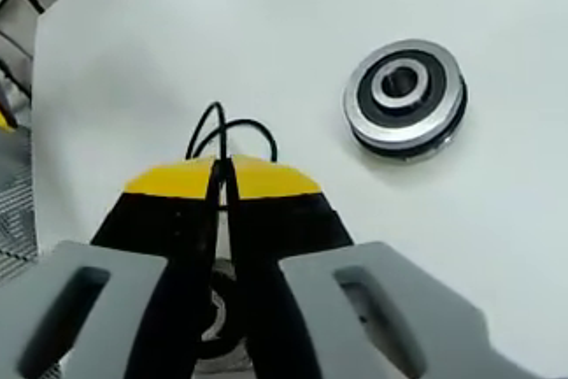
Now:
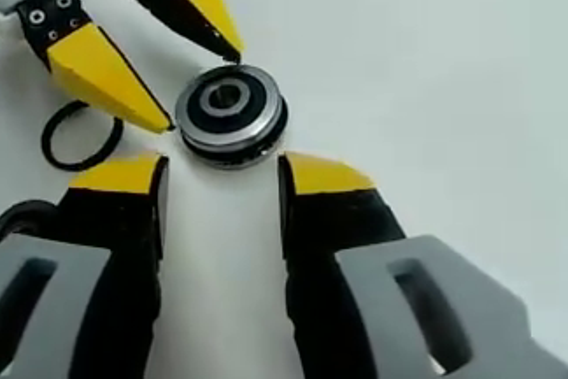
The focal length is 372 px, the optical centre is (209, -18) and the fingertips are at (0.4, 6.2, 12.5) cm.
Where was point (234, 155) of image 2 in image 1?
[417, 143]
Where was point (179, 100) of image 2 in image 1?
[347, 91]
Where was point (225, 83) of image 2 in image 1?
[397, 66]
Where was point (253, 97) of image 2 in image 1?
[431, 80]
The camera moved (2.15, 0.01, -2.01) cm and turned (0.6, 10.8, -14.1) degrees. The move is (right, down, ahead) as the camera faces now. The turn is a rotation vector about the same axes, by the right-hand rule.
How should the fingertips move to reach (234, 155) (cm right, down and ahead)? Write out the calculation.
Match in image 1: (417, 143)
Lens distortion: too large to triangulate
Estimated depth ≈ 12.2 cm
Right of the camera ≈ 0.9 cm
Down from the camera ≈ 6.1 cm
Offset = (right, down, depth) - fingertips = (0.9, 6.1, 12.2) - (0.4, 6.2, 12.5) = (0.5, -0.1, -0.3) cm
Between the fingers? yes
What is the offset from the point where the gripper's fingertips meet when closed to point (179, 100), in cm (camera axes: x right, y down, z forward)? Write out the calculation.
Match in image 1: (347, 91)
Lens distortion: too large to triangulate
Estimated depth ≈ 14.3 cm
Right of the camera ≈ -1.2 cm
Down from the camera ≈ 4.7 cm
Offset = (right, down, depth) - fingertips = (-1.2, 4.7, 14.3) - (0.4, 6.2, 12.5) = (-1.6, -1.5, 1.8) cm
Between the fingers? no
